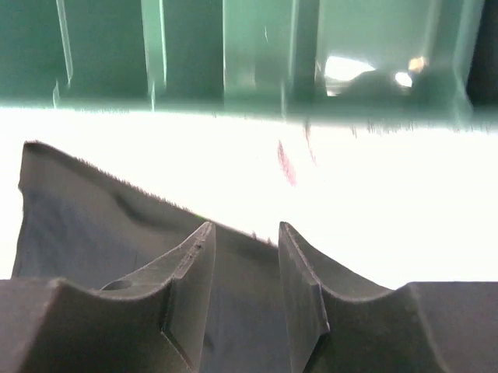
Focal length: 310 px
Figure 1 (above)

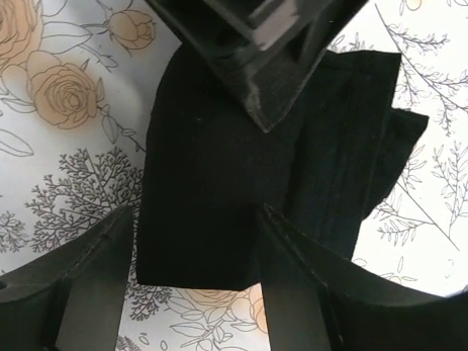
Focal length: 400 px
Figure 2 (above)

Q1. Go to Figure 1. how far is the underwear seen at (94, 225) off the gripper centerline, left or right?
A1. Left: 0.145 m.

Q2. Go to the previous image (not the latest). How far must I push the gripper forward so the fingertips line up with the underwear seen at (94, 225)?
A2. 0.076 m.

